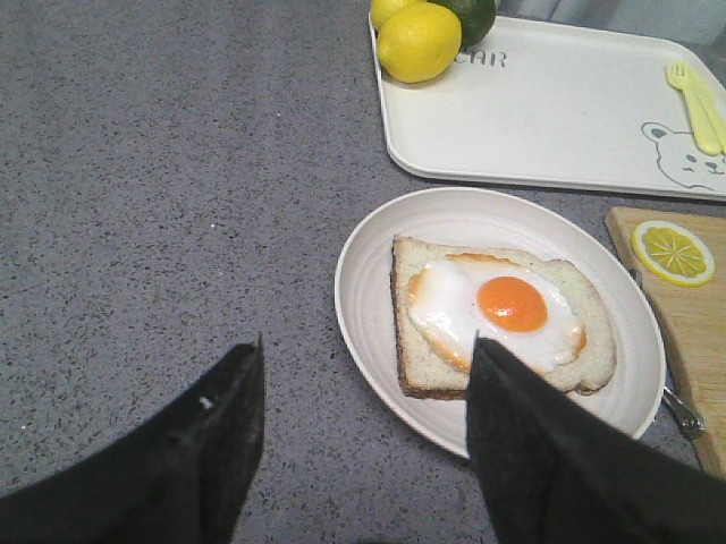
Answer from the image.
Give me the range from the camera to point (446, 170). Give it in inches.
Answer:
16.7
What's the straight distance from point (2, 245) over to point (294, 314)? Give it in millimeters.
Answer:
175
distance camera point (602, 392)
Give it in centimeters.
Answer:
32.9
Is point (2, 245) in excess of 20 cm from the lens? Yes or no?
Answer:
yes
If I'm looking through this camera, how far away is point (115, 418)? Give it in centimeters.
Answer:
27.5
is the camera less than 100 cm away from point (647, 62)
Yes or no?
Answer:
yes
